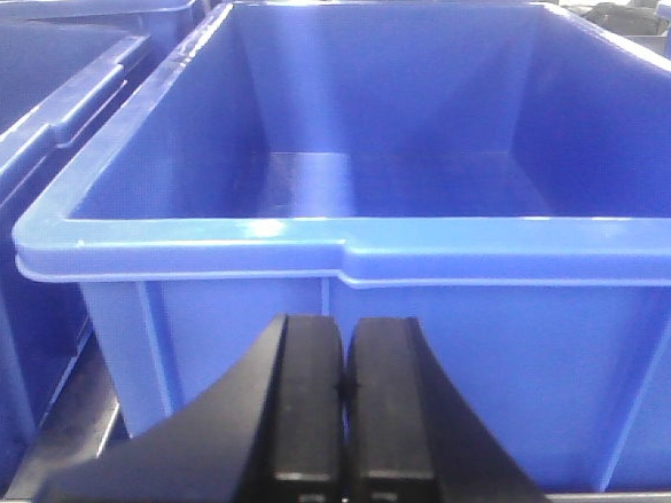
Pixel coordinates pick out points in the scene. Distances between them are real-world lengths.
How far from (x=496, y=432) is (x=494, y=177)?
385 mm

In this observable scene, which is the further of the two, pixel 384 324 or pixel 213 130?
pixel 213 130

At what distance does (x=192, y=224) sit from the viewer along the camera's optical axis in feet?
0.654

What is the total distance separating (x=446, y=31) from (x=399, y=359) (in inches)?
21.71

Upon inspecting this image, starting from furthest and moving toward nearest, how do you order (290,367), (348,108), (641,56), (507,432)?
(348,108), (641,56), (507,432), (290,367)

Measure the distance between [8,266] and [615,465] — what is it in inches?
11.63

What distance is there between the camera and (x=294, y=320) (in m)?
0.125

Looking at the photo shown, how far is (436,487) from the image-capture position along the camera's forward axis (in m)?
0.072

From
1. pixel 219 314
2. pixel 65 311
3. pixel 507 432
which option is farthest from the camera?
pixel 65 311

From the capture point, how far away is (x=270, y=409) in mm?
87

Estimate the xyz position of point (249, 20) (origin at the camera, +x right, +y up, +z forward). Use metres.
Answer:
(-0.090, 0.243, 0.582)

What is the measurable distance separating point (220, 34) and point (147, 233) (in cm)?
34.9

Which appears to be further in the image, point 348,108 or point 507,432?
point 348,108

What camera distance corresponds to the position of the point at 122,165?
0.257 meters

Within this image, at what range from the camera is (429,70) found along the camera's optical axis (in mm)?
607

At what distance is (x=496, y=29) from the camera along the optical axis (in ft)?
1.917

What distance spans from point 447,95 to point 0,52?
0.433m

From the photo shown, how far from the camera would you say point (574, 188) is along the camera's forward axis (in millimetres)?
499

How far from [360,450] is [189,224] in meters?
0.138

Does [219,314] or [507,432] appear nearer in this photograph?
[219,314]

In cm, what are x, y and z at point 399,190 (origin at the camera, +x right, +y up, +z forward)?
(6.6, 6.3, 57.9)

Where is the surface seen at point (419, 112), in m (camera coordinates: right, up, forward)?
(0.094, 0.156, 0.629)

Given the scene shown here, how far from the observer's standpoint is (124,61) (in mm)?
404
